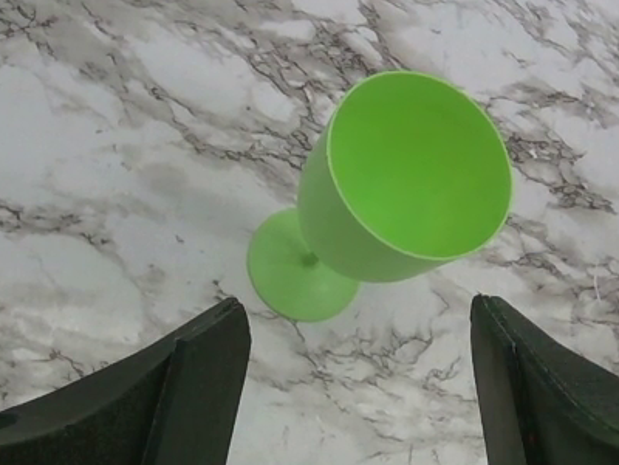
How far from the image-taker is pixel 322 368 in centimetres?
37.4

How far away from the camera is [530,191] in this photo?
465 millimetres

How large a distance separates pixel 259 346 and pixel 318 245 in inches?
4.60

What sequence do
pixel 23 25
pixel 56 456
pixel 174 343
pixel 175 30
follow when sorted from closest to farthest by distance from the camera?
pixel 56 456, pixel 174 343, pixel 23 25, pixel 175 30

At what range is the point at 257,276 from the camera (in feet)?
1.236

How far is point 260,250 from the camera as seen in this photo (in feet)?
1.254

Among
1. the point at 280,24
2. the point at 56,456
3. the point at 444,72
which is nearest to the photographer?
the point at 56,456

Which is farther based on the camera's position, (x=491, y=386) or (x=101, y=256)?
(x=101, y=256)

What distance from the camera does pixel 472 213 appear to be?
26.5 cm

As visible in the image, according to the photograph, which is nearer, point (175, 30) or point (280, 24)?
point (175, 30)

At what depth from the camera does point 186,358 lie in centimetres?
10.7

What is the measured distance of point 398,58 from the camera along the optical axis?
1.521ft

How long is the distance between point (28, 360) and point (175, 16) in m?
0.232

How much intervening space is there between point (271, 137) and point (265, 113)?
1.7 centimetres

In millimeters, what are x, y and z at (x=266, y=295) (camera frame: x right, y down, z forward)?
(-25, 38, 375)

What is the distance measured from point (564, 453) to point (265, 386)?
30.1cm

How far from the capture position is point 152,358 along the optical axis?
0.106 m

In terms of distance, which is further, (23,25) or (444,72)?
(444,72)

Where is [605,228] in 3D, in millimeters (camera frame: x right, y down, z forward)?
(247, -3, 479)

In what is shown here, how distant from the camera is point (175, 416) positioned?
0.326ft

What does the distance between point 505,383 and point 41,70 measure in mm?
355

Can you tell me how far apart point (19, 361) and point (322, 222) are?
7.28 inches

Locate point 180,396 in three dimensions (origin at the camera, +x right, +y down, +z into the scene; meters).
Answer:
(-0.021, 0.027, 0.102)
